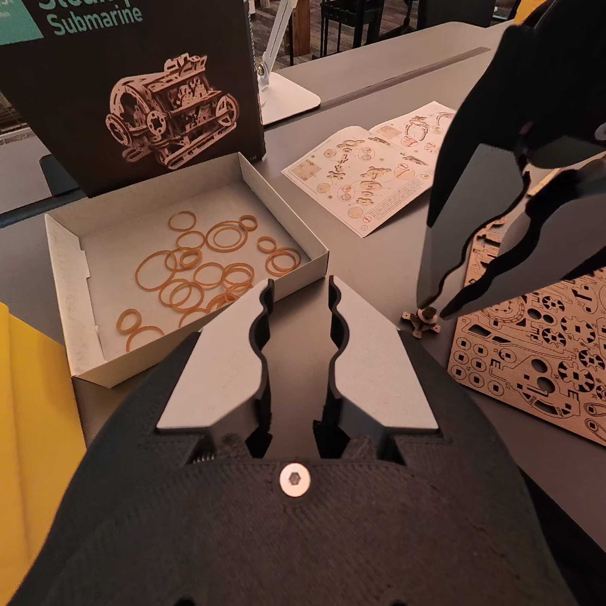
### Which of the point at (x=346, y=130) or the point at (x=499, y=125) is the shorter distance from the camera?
the point at (x=499, y=125)

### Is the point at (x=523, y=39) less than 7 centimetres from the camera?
nope

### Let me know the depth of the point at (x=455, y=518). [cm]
4 centimetres

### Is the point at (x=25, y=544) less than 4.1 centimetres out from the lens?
nope

